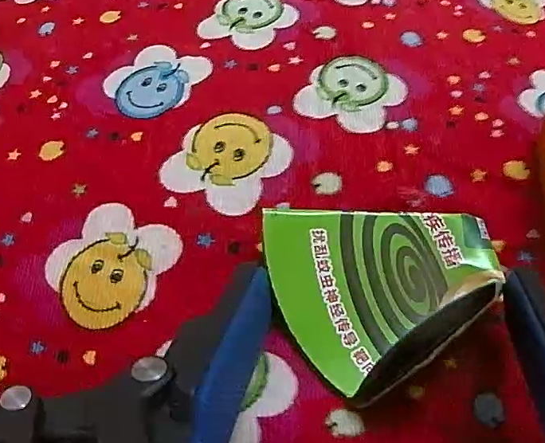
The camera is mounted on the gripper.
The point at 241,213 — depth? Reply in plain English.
Relative to the camera, the point at 241,213 sits at a depth of 0.145 m.
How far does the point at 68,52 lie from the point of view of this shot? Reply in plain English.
The depth of the point at 68,52 is 0.182 m.
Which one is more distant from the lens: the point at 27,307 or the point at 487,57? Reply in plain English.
As for the point at 27,307 and the point at 487,57, the farther away is the point at 487,57.
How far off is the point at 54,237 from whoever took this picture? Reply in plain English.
The point at 54,237 appears at a camera distance of 0.139 m.
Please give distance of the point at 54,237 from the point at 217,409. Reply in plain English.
From the point at 54,237 to the point at 217,409 it is 0.084 m.
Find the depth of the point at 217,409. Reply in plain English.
The camera is separated from the point at 217,409 by 0.083 m.
